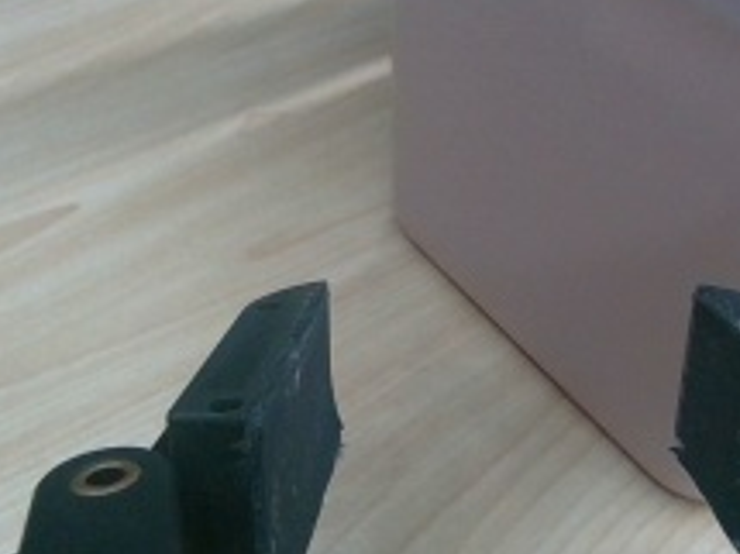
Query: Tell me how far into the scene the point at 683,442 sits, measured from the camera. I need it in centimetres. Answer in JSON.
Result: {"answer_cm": 10.4}
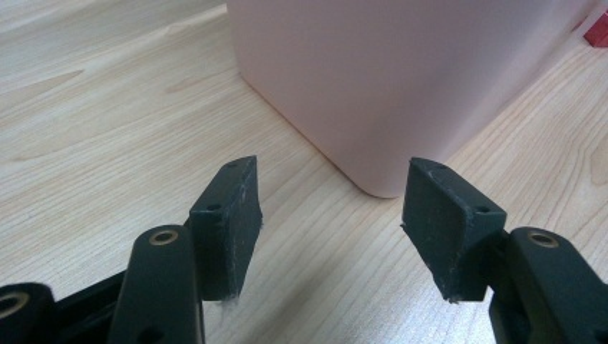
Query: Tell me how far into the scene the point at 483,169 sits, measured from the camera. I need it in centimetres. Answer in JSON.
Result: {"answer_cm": 18.8}
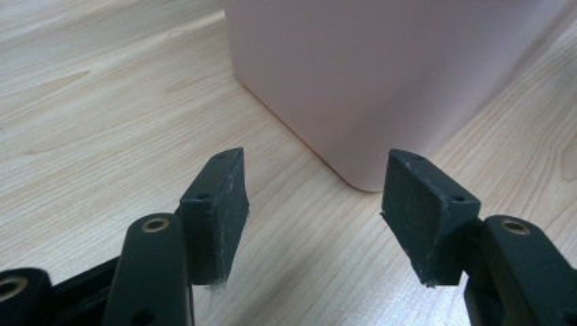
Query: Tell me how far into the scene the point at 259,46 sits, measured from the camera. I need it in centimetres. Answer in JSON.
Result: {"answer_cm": 16.8}
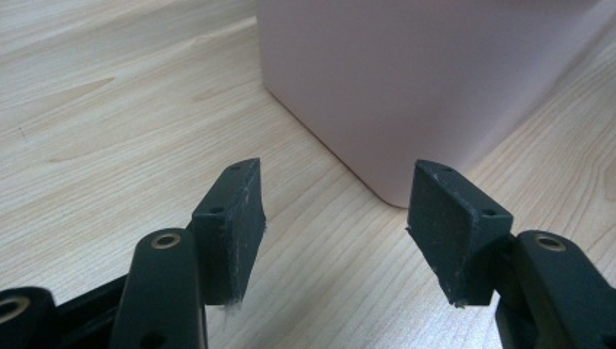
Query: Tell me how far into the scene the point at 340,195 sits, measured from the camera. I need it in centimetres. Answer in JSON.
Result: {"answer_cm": 18.1}
